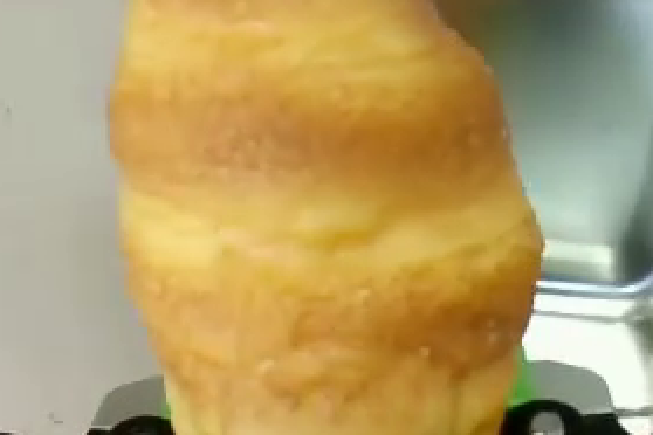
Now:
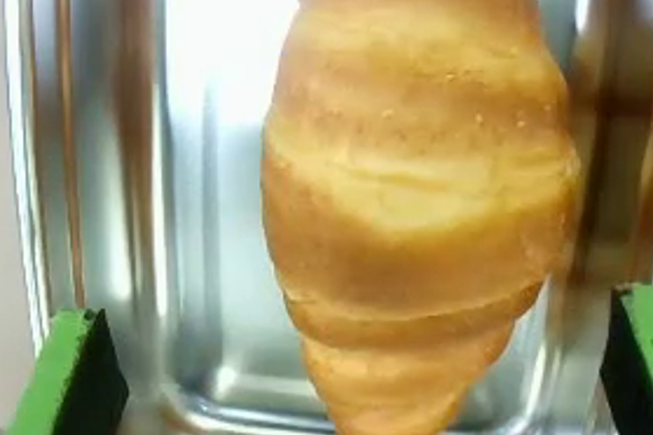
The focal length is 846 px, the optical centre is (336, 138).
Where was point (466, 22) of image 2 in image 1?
moved
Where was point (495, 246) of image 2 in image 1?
moved
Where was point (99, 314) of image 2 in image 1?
hidden
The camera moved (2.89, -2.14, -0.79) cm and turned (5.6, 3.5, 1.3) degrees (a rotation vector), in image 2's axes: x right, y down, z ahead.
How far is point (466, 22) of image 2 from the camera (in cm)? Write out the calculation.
In image 1: it moved, so can't triangulate
Depth by eye ≈ 15.2 cm
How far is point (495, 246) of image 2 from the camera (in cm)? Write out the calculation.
In image 1: it moved, so can't triangulate
Depth by eye ≈ 16.0 cm
